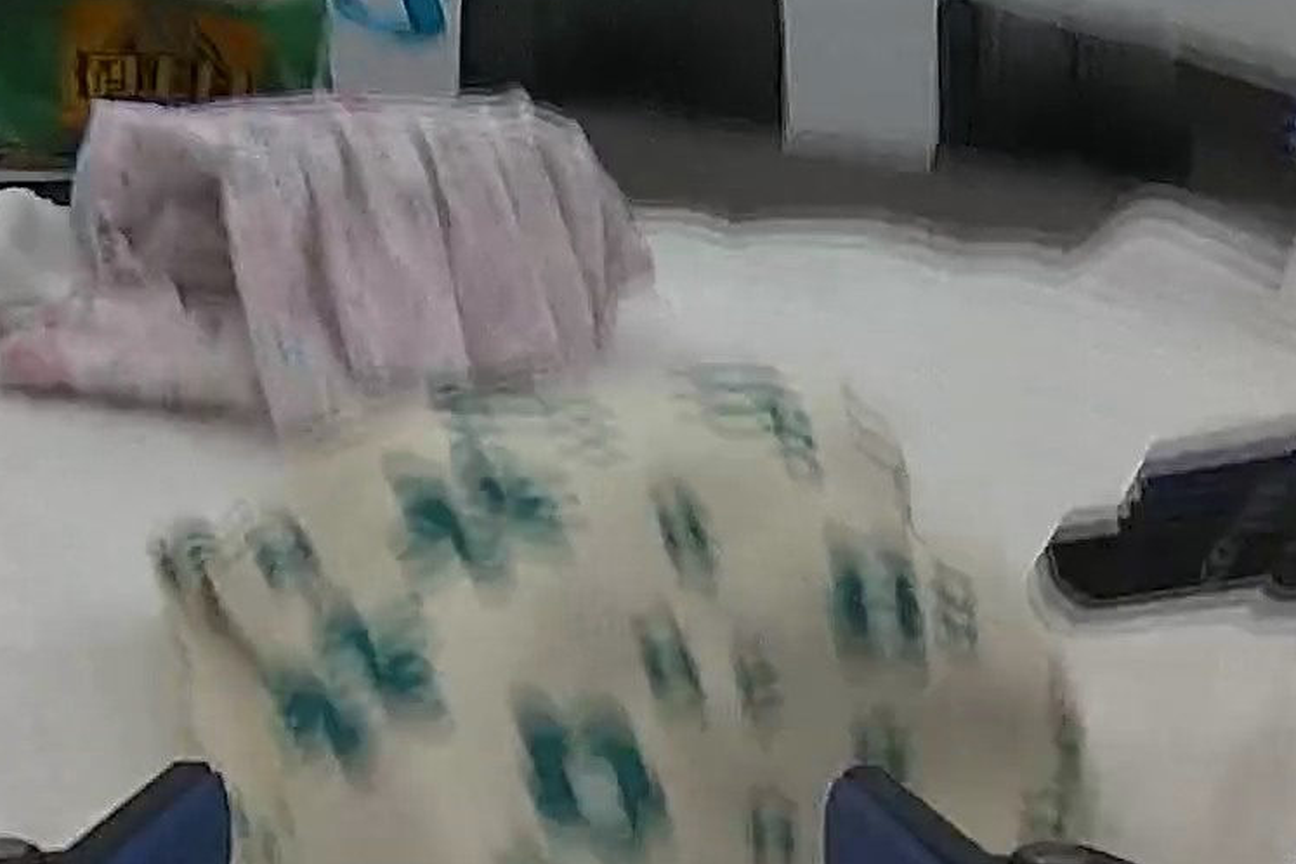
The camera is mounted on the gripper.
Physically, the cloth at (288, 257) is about 24.3 cm in length.
